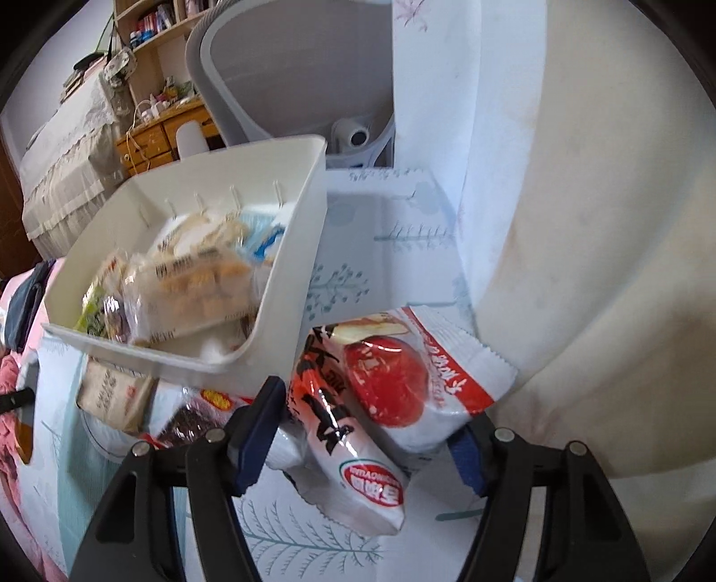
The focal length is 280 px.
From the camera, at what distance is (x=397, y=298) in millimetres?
231

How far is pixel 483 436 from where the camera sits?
0.253 ft

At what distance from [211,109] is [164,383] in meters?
0.398

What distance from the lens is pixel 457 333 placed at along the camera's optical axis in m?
0.103

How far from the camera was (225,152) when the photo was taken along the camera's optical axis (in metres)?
0.245

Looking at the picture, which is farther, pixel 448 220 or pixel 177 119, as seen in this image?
pixel 177 119

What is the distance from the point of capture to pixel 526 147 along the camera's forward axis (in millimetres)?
98

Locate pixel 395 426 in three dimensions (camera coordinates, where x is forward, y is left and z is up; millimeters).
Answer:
(85, -12, -39)

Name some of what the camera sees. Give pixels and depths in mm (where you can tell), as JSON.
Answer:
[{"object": "white-and-red snack bag", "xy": [389, 385], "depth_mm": 89}, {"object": "cream curtain", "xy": [604, 224]}, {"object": "white plate", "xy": [105, 441]}, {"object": "grey chair", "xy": [287, 67]}]

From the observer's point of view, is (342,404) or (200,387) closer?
(342,404)

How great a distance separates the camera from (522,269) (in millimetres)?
115

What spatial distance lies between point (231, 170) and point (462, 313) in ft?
0.958

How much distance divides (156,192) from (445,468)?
0.453 metres

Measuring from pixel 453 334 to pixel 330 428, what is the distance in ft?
0.190

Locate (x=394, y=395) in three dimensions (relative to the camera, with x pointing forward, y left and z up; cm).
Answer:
(8.7, -1.1, -2.9)

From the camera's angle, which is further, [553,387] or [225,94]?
[225,94]

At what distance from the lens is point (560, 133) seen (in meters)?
0.062

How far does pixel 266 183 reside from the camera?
28.3cm
